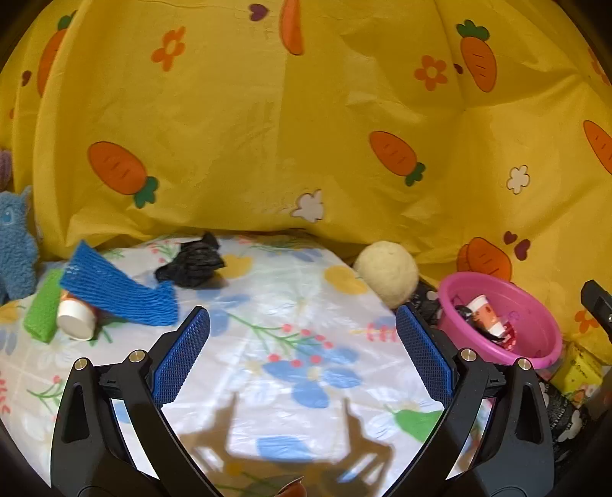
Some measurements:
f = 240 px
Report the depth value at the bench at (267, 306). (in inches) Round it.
It's about 12 in away.

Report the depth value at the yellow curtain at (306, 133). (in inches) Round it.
It's about 13 in away.

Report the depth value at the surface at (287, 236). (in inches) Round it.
It's about 19 in away.

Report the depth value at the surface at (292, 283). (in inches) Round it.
It's about 14 in away.

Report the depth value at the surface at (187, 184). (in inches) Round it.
It's about 13 in away.

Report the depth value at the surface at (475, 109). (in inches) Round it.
It's about 15 in away.

